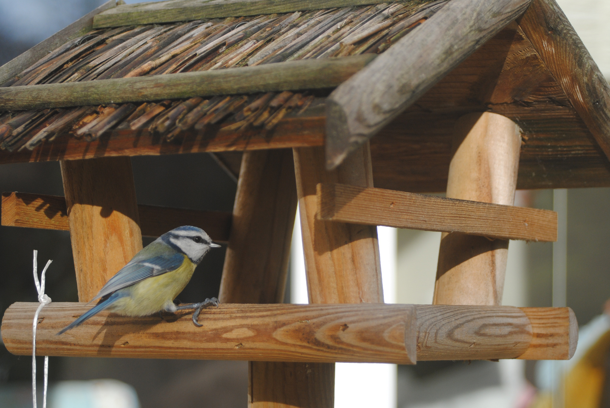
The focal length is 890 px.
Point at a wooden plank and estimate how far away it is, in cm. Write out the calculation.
Pixel: (433, 213)
Opposite edges: (318, 200), (556, 227)
Size in the image = √((556 - 318)² + (227 - 200)²) = 240 px
Real size ≈ 17.0 cm
Depth = focal length × real size / size in the image = 890 × 17.0 / 240 = 63.0 cm
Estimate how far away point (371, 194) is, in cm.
58.8
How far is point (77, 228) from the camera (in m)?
0.698
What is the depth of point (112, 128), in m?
0.584
